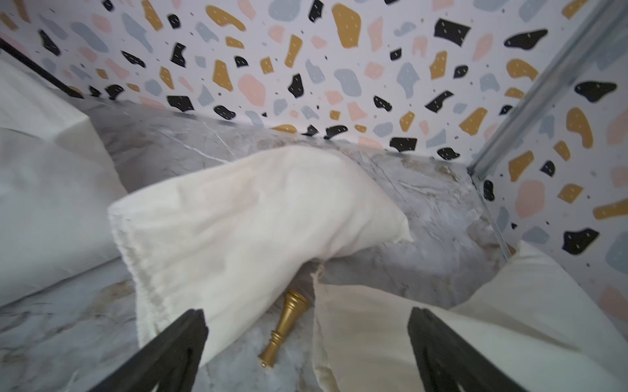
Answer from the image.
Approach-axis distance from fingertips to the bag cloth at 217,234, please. Still 12.0cm.
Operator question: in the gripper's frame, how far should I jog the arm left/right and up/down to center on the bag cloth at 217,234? Move the gripper 9.5cm to the left and 4.6cm down.
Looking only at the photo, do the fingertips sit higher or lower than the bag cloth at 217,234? In the photo, the fingertips appear lower than the bag cloth at 217,234.
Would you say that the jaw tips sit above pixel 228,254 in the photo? No.
